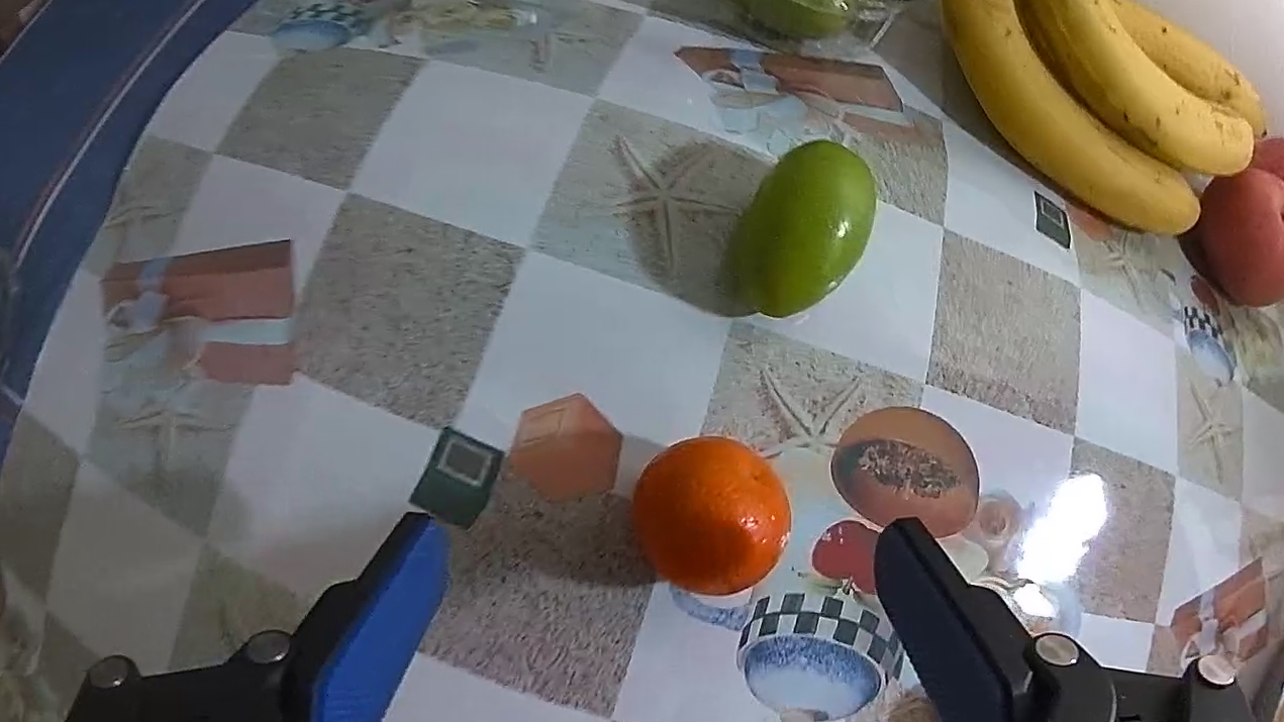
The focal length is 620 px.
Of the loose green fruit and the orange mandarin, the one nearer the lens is the orange mandarin.
